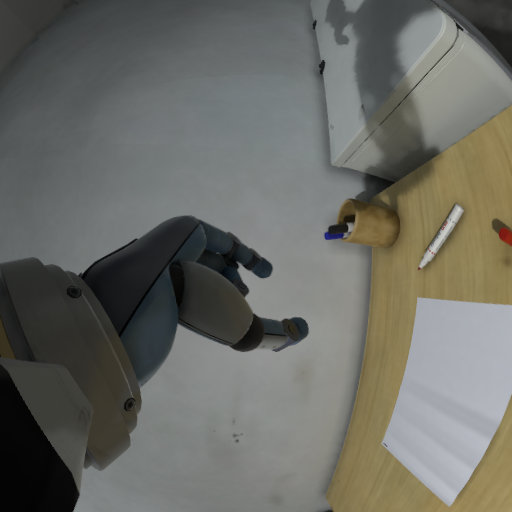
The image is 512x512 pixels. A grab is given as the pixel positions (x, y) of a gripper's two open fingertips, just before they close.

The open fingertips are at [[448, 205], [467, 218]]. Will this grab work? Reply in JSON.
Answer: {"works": false, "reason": "off_balance"}

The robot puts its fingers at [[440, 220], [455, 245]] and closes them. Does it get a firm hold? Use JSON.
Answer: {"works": true}

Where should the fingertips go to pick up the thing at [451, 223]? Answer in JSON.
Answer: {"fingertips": [[433, 233], [449, 250]]}

